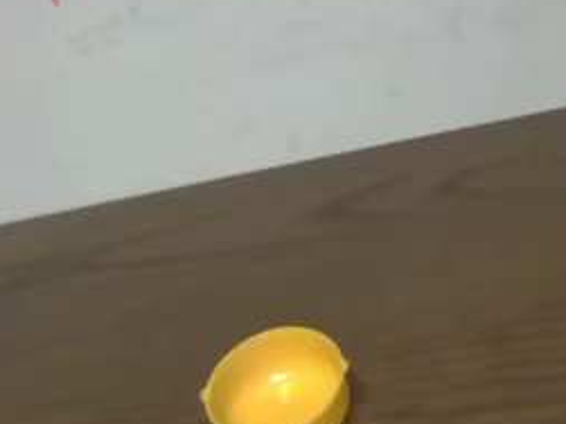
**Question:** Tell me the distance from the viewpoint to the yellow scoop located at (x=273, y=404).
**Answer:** Roughly 13.6 in.

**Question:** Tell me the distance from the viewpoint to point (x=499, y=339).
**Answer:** Roughly 14.0 in.

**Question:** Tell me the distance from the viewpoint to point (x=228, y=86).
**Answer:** Roughly 23.7 in.

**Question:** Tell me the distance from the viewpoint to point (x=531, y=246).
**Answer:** Roughly 16.6 in.

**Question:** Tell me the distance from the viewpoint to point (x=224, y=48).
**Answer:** Roughly 23.1 in.

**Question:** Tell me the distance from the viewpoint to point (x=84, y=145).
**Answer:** Roughly 24.9 in.

